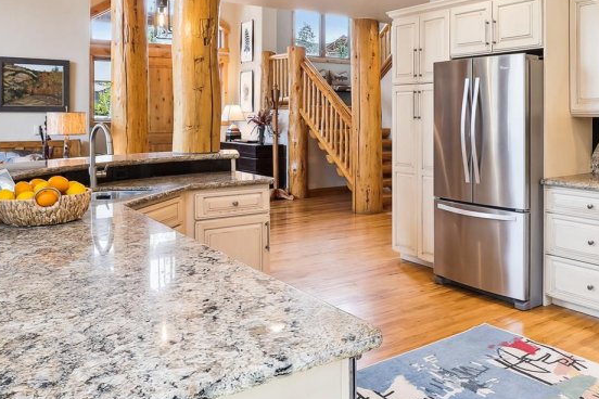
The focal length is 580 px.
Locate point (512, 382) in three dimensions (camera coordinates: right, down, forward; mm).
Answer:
(1041, 876, 2804)

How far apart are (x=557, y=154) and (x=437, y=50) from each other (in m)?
1.29

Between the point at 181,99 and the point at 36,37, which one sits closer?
the point at 181,99

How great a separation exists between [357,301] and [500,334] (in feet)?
3.50

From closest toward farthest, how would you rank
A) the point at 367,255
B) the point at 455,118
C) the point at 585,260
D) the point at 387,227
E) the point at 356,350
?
1. the point at 356,350
2. the point at 585,260
3. the point at 455,118
4. the point at 367,255
5. the point at 387,227

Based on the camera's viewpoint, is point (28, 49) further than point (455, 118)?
Yes

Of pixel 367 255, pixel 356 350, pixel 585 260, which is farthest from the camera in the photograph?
pixel 367 255

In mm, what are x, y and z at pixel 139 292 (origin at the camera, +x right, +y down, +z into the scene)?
(-352, 203, 1464)

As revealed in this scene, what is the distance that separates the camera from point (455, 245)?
14.0ft

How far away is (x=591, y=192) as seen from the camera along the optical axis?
3.41m

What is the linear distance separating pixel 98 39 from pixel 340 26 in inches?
182

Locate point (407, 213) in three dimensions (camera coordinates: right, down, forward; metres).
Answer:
(0.95, 0.11, 4.96)

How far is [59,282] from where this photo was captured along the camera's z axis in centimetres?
158

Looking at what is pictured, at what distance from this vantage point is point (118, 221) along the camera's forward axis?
2.40 meters

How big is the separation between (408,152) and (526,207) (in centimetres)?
137

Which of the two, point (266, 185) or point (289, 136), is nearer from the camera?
point (266, 185)

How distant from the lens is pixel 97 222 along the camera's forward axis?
2.40m

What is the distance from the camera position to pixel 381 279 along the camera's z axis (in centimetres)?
465

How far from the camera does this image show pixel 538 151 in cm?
369

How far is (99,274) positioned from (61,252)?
0.34m

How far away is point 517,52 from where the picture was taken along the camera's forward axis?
12.4 feet

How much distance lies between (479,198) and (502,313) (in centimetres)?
79

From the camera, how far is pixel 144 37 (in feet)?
21.5
